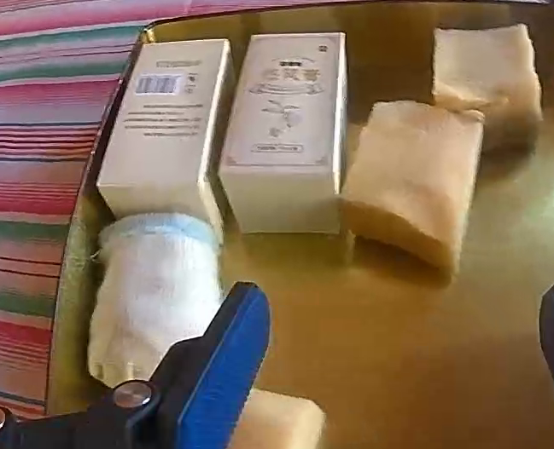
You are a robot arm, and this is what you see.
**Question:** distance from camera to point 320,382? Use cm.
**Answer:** roughly 22.2 cm

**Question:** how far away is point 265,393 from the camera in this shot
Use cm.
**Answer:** roughly 20.0 cm

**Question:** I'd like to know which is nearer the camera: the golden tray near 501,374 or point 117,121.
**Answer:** the golden tray near 501,374

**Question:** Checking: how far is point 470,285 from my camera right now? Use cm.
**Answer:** roughly 23.5 cm

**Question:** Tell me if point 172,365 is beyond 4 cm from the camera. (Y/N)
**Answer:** Y

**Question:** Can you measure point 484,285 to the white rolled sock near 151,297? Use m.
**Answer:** roughly 0.149 m

